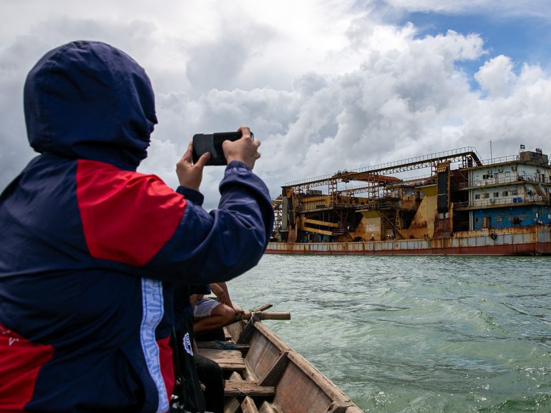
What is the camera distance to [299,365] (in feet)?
13.9

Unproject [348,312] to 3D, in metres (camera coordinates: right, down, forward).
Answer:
(1.90, 2.73, 11.83)

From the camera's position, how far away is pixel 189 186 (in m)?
1.74

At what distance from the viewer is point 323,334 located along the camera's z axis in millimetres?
9396

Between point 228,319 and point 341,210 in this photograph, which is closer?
point 228,319

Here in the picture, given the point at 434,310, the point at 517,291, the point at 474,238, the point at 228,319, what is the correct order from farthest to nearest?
the point at 474,238 > the point at 517,291 > the point at 434,310 > the point at 228,319

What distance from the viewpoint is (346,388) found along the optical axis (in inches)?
240

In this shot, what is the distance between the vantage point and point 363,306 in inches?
496

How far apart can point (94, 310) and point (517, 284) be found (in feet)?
59.2

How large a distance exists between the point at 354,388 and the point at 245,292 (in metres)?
11.8

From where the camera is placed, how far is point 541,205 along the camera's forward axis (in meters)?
34.5

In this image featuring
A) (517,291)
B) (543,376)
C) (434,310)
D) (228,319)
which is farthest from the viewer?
(517,291)

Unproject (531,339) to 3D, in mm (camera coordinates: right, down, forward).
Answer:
(4656, 2431, 8105)

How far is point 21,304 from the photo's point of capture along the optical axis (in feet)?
3.76

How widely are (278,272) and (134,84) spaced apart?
1068 inches

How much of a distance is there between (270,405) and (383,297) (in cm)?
1069

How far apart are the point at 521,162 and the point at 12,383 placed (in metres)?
40.1

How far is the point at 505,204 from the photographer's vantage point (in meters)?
35.7

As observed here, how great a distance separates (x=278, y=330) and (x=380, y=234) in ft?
125

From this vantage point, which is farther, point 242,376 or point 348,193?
point 348,193

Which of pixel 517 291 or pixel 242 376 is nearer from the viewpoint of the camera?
pixel 242 376

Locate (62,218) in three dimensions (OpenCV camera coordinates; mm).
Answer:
(-508, 28, 1146)

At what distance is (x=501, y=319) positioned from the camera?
33.2 feet
